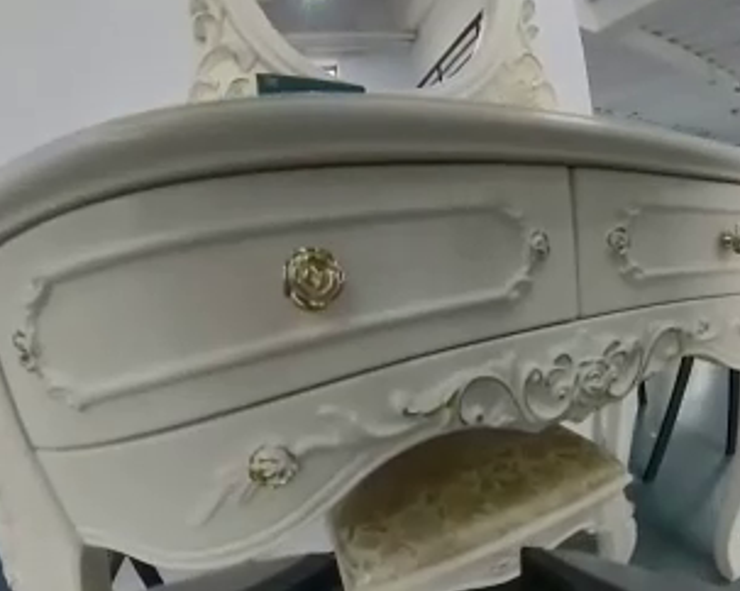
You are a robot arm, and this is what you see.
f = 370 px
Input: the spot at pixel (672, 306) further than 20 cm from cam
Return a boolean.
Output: True
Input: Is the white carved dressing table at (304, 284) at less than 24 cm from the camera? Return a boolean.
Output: True
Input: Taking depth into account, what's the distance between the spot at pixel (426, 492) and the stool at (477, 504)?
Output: About 5.6 cm
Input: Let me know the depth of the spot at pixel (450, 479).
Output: About 35.4 cm
